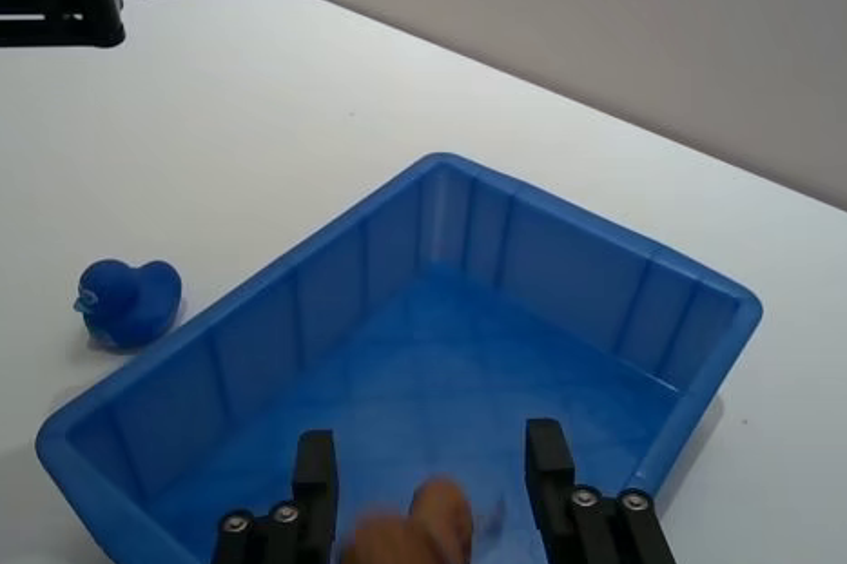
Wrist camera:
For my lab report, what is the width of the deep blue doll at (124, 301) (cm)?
4.9 centimetres
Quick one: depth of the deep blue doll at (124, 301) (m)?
0.344 metres
